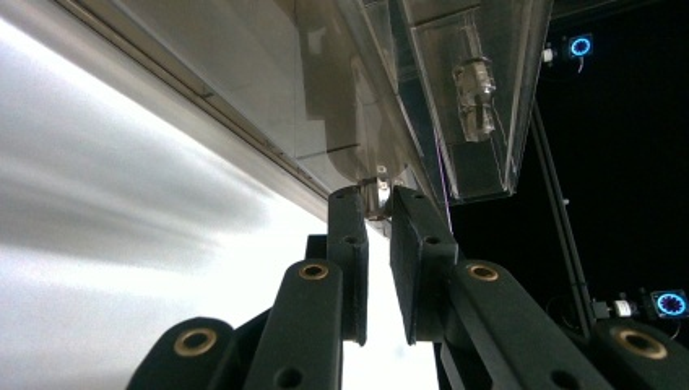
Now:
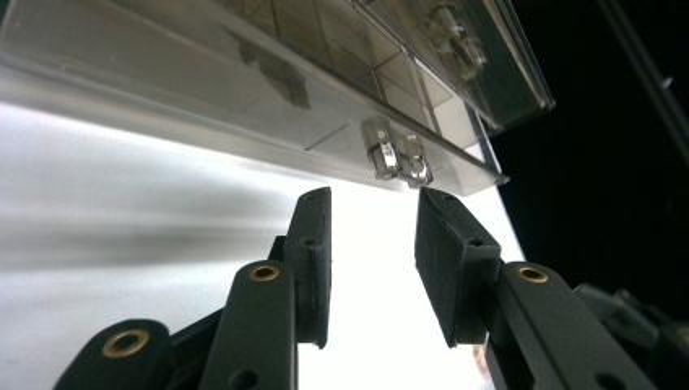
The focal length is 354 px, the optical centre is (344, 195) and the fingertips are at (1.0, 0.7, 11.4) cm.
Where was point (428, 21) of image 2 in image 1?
[461, 70]
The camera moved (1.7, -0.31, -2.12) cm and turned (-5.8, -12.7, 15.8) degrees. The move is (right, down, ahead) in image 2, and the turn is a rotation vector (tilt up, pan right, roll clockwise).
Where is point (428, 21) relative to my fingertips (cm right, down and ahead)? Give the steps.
Match in image 1: (461, 70)
Lens distortion: small
Corrected for the turn = (461, 70) rotated by (5.8, 12.7, -15.8) degrees = (512, -30)
Disparity in x = 512 - 428 = 84 px
Pixels from centre = 512 - 344 = 168 px
Depth = (focal length · move right - pixels from centre · move ahead) / disparity = (354 · 1.7 - 168 · (-2.12)) / 84 = (601.8 - (-356.16)) / 84 = 957.96 / 84 = 11.4 cm
Right of the camera = (x - centre x) · depth / focal length = (428 - 344) · 11.4 / 354 = 2.7 cm
Down from the camera = (y - centre y) · depth / focal length = (21 - 195) · 11.4 / 354 = -5.6 cm
From the fingertips = (right, down, depth) - fingertips = (2.7, -5.6, 11.4) - (1.0, 0.7, 11.4) = (1.7, -6.3, 0.0) cm
Between the fingers? no
